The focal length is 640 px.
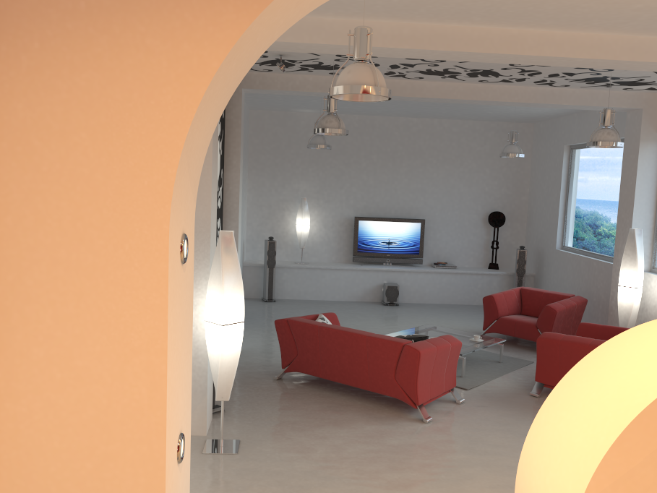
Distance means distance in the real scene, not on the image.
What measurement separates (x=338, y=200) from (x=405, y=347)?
6.76 m

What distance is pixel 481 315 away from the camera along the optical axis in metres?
11.2

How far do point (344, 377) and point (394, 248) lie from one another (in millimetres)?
6086

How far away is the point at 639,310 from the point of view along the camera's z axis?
848 cm

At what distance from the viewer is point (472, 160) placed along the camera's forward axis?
1249 centimetres

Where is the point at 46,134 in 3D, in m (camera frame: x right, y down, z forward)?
(-0.81, -0.32, 1.85)

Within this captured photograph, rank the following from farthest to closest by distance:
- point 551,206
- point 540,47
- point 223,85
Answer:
point 551,206
point 540,47
point 223,85

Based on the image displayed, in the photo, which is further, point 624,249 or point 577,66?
point 624,249

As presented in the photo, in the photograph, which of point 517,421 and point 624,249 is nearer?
point 517,421

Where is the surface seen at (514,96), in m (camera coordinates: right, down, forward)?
(2.35, -1.89, 8.11)

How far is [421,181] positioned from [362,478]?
27.6 feet

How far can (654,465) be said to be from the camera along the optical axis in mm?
2064

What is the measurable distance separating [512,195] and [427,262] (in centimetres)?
212

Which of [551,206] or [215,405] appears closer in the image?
[215,405]

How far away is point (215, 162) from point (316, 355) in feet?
7.75

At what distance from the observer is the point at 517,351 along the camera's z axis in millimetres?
8761

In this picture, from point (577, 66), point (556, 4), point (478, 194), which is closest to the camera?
point (556, 4)

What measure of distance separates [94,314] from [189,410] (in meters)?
0.69

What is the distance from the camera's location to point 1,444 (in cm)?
194

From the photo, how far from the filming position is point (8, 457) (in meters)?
1.94

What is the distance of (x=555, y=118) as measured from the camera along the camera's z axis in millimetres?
11430

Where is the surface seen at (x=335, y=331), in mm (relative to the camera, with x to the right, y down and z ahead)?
(65, 852, 6416)

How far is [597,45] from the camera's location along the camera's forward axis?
5311 millimetres
